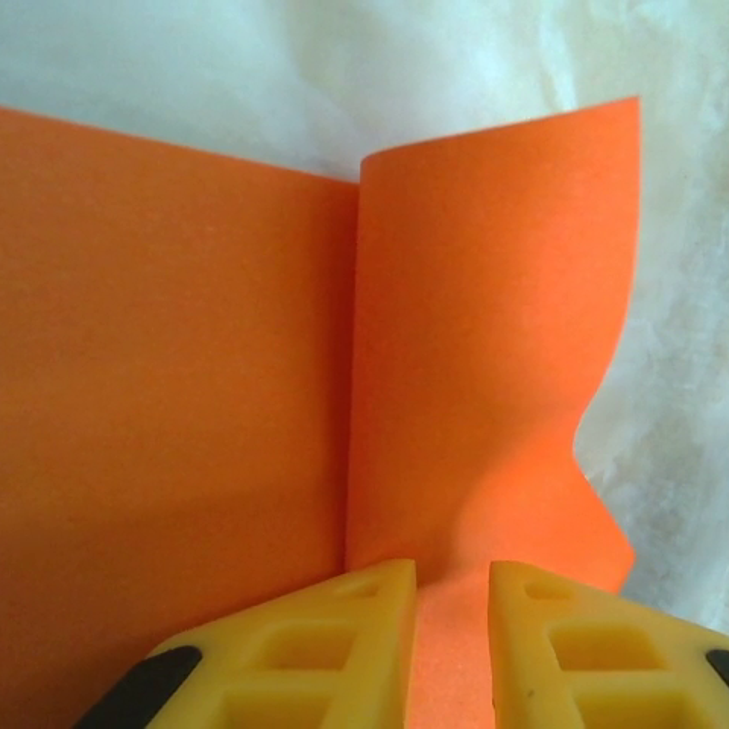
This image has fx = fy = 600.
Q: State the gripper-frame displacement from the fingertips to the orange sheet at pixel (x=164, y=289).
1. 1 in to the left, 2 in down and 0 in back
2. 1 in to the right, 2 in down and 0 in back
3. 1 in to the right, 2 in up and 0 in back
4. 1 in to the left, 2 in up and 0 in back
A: 4.
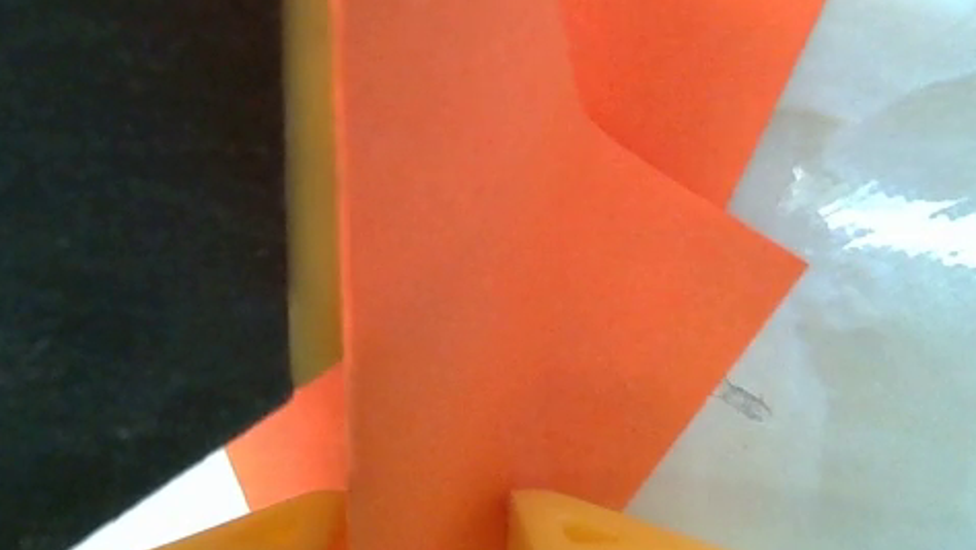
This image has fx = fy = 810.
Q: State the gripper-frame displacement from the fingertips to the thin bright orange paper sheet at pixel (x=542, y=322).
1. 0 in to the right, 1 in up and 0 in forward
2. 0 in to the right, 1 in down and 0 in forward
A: 1.
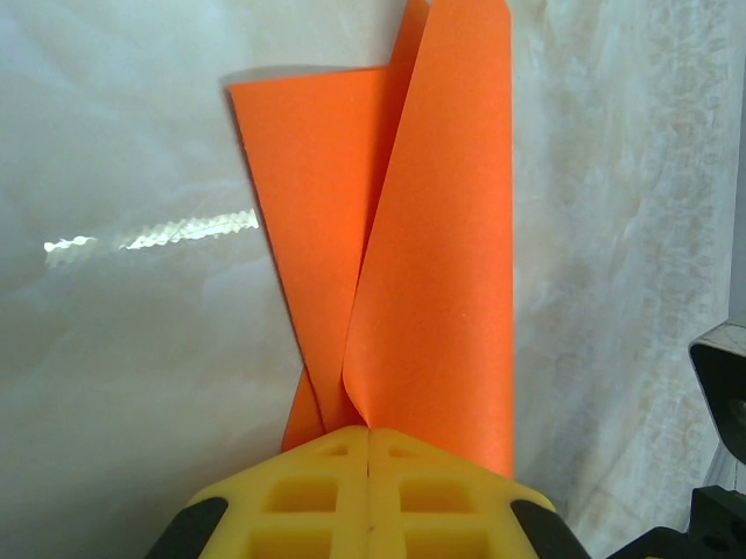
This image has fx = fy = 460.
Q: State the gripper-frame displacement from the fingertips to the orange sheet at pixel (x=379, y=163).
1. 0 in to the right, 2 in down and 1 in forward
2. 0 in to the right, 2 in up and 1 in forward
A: 2.
